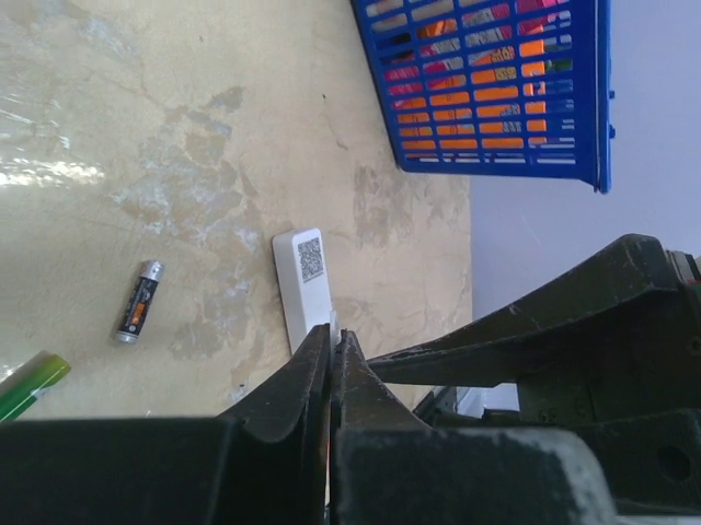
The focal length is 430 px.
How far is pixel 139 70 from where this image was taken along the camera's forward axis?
0.216 meters

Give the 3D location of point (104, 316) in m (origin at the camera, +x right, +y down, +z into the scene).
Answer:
(-0.121, 0.024, 0.202)

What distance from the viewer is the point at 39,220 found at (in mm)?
179

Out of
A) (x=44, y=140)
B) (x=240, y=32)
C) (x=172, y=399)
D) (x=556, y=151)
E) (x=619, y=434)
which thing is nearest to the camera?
(x=619, y=434)

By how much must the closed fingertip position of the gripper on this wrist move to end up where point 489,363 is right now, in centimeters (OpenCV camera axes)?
(6.0, 1.4, 2.1)

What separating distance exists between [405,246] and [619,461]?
1.307 ft

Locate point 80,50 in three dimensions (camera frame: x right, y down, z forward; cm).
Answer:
(-12.5, -9.7, 19.1)

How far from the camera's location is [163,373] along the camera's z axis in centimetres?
23.0

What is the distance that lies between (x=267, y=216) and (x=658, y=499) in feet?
0.841

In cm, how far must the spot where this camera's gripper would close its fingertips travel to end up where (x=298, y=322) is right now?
16.6

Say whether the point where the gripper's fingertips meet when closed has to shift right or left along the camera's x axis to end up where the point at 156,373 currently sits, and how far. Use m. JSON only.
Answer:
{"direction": "left", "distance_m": 0.099}

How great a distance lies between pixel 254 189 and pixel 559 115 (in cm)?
26.2

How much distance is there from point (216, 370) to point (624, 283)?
22.3 centimetres

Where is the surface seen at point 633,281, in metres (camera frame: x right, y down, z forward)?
(0.083, 0.005, 0.126)

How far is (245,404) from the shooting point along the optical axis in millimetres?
82

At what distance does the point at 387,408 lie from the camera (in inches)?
3.13

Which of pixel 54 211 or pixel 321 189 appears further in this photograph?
pixel 321 189

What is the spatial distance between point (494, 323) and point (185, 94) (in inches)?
8.11

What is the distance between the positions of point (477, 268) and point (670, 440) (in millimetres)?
682

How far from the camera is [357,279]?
41.1cm

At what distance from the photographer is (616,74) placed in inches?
25.08

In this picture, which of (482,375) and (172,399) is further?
(172,399)

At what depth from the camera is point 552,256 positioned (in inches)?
28.08

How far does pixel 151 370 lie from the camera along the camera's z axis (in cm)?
22.4

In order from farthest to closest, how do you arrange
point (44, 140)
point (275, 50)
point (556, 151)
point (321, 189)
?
point (556, 151), point (321, 189), point (275, 50), point (44, 140)

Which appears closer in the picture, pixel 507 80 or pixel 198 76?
pixel 198 76

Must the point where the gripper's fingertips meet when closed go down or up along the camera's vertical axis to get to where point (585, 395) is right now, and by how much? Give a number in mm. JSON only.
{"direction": "down", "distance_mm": 23}
